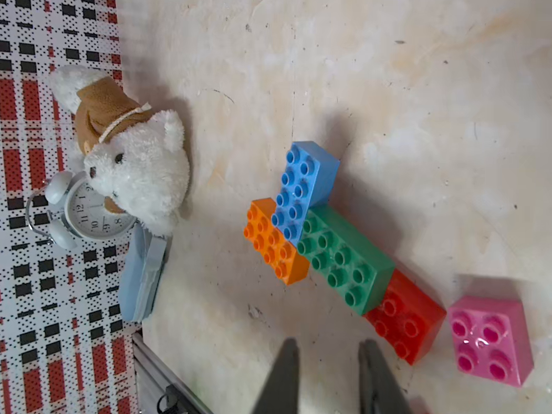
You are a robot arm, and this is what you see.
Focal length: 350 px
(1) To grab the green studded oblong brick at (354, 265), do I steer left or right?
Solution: right
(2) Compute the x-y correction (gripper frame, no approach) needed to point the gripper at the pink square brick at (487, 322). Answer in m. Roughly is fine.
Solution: right: 0.08 m, then down: 0.05 m
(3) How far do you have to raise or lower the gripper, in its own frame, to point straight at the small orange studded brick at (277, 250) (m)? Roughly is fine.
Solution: down: 0.09 m
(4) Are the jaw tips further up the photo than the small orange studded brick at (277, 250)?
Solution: no
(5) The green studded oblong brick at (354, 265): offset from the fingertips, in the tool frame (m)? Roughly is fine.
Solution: right: 0.02 m, then down: 0.06 m, then forward: 0.10 m
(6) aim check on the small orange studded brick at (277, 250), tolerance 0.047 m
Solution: no
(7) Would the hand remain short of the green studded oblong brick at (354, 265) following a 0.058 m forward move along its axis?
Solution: yes
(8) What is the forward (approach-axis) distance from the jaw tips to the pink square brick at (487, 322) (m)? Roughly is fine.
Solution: 0.06 m
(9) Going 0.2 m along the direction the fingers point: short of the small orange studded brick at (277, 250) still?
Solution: no
